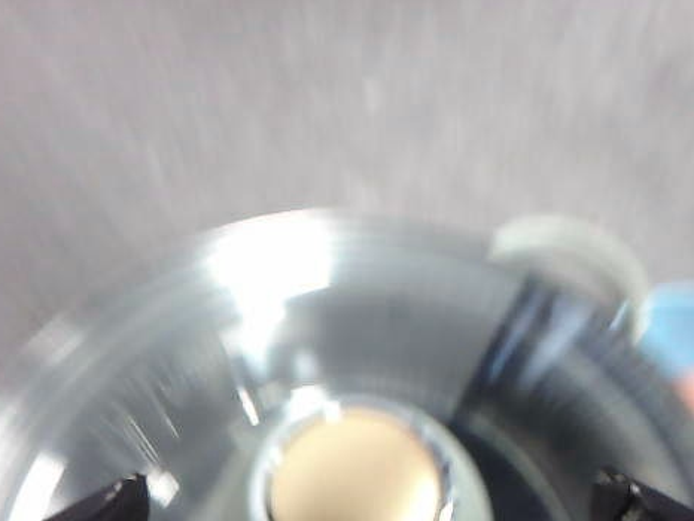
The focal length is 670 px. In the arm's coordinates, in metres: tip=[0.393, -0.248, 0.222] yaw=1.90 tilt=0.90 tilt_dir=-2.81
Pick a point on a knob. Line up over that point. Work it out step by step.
Knob: pixel (358, 496)
Going straight down, the gripper lands at: (372, 517)
Offset right in the image ≈ -0.002 m
Offset up in the image ≈ 0.005 m
Image right, in the arm's axes = (cos(yaw), sin(yaw)) = (cos(1.90), sin(1.90)) = (-0.323, 0.946)
Image up, in the arm's axes = (-sin(yaw), cos(yaw)) = (-0.946, -0.323)
Move = offset right × image right + offset up × image up = -0.002 × (-0.323, 0.946) + 0.005 × (-0.946, -0.323) = (-0.004, -0.004) m
Goal = tip + move = (0.393, -0.248) + (-0.004, -0.004) = (0.389, -0.252) m
Distance to move = √((-0.004)² + (-0.004)²) = 0.006 m
Lined up already (within 0.02 m)? 0.006 < 0.02, so yes
